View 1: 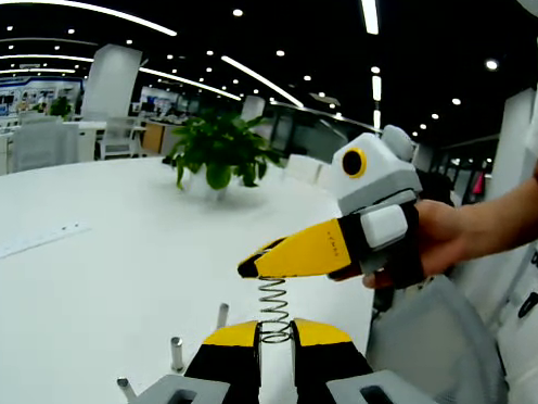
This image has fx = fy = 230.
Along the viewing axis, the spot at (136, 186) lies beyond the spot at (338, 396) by 25.9 in.
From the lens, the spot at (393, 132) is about 7.8 in away.
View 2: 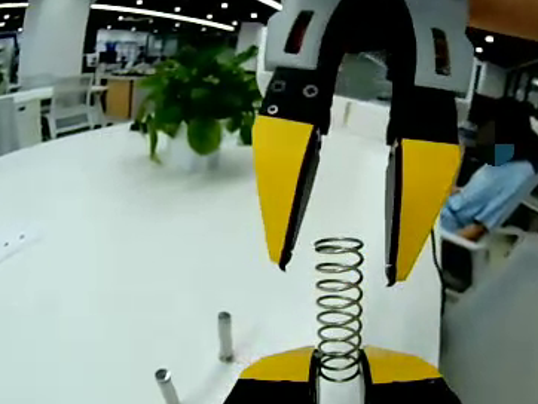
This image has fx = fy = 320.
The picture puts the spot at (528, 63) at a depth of 146.7 in.
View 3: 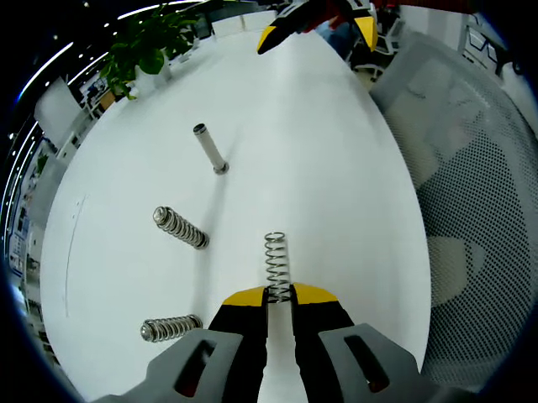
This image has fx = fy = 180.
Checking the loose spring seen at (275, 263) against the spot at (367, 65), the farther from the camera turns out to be the spot at (367, 65).
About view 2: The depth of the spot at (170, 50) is 232.3 in.
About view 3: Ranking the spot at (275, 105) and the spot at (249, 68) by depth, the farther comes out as the spot at (249, 68).
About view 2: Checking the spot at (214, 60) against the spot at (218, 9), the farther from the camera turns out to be the spot at (218, 9).
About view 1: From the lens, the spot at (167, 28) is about 125.3 in away.
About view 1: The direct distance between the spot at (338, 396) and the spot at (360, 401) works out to 0.3 in.
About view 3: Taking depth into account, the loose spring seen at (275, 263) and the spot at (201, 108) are 10.8 in apart.
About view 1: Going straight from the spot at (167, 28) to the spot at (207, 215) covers 181.5 in.
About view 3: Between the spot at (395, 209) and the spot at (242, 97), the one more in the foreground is the spot at (395, 209).
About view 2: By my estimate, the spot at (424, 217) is 3.5 in from the camera.
